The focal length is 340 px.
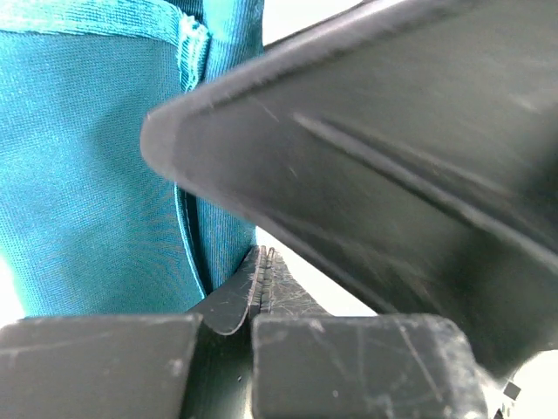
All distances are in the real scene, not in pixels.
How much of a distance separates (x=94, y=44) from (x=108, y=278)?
0.069 m

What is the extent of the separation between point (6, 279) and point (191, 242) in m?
0.053

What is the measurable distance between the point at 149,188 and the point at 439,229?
0.290ft

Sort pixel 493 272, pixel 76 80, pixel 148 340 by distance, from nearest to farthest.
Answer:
1. pixel 148 340
2. pixel 493 272
3. pixel 76 80

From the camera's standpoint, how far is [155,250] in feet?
0.392

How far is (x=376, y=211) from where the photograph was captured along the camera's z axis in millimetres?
60

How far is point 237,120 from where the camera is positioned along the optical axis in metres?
0.059

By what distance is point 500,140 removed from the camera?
0.049m

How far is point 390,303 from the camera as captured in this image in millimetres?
69

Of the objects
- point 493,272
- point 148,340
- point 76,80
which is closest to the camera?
point 148,340

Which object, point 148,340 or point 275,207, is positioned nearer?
point 148,340

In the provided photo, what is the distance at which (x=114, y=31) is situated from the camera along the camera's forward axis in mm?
80

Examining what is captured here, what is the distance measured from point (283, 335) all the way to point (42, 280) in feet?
0.302

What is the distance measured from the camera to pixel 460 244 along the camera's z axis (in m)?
0.058

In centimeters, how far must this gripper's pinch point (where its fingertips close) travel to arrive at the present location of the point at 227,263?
2.8

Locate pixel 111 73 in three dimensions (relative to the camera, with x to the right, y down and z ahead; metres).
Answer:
(-0.042, -0.035, 0.084)

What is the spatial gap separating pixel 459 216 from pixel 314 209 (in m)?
0.025

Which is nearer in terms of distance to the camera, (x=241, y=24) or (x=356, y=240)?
(x=356, y=240)

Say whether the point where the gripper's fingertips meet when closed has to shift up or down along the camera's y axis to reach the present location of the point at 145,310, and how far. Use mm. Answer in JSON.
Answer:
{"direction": "down", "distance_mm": 19}

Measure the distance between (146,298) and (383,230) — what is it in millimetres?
95

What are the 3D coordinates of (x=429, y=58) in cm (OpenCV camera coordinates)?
(2.0, -2.1, 4.7)

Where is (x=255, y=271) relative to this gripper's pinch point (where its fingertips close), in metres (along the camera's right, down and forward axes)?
(-0.002, 0.002, -0.042)

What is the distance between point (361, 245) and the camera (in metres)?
0.064

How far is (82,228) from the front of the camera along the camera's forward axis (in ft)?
0.318

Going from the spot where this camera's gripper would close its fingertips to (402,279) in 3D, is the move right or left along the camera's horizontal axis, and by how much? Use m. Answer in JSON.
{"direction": "right", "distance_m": 0.029}

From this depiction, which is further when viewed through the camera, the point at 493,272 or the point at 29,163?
the point at 29,163

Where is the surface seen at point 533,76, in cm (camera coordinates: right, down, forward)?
(3.3, -1.8, 4.4)
